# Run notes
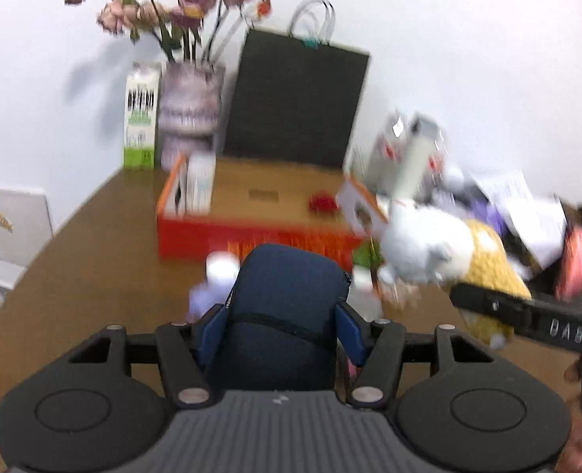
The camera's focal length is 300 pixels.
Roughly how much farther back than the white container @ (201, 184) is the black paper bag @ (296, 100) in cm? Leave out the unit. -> 9.9
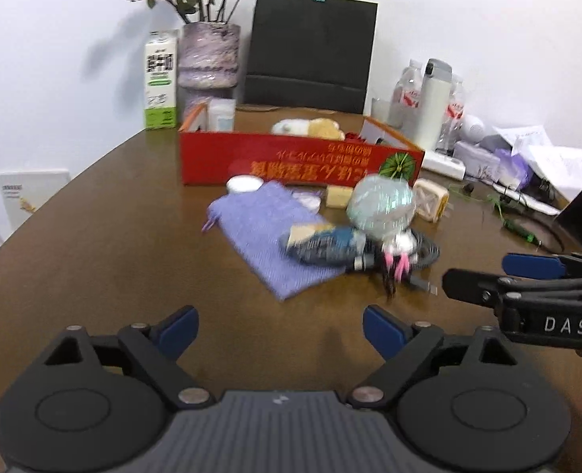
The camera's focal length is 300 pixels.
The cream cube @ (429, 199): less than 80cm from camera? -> Yes.
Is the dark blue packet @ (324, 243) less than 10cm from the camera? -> No.
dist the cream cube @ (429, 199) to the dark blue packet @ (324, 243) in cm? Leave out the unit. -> 19.3
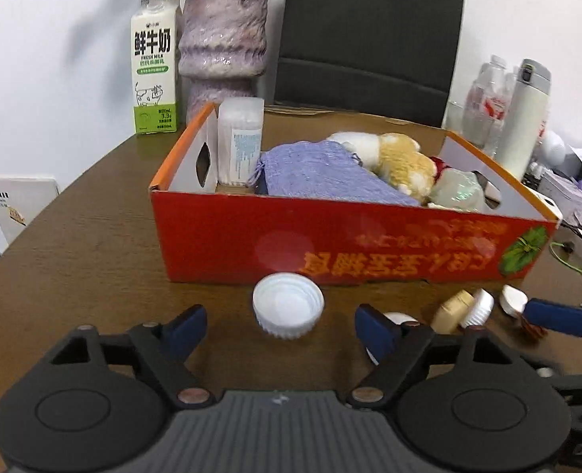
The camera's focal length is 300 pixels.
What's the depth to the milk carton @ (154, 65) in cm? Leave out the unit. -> 37.0
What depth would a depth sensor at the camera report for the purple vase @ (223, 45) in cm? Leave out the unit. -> 33.4
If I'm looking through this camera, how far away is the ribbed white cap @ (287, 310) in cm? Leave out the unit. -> 16.4
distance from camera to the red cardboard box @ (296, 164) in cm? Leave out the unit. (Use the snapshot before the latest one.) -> 36.7
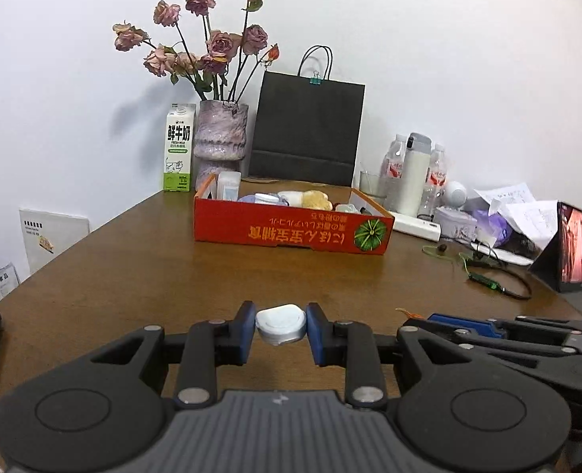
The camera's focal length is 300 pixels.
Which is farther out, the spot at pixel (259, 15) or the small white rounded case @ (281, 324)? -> spot at pixel (259, 15)
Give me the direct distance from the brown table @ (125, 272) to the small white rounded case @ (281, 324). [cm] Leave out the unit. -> 30.1
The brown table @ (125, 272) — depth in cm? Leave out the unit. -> 34.3
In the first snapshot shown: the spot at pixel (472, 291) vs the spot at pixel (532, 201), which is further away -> spot at pixel (532, 201)
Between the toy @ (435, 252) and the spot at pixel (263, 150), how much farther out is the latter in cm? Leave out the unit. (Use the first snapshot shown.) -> 43.2
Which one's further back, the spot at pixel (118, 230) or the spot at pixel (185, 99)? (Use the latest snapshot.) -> spot at pixel (185, 99)
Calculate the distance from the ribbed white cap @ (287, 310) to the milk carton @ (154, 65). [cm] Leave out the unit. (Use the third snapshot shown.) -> 42.4
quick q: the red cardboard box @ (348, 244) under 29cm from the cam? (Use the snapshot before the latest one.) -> Yes.
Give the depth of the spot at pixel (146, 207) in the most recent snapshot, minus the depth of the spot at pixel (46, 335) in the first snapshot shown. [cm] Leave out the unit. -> 37.2
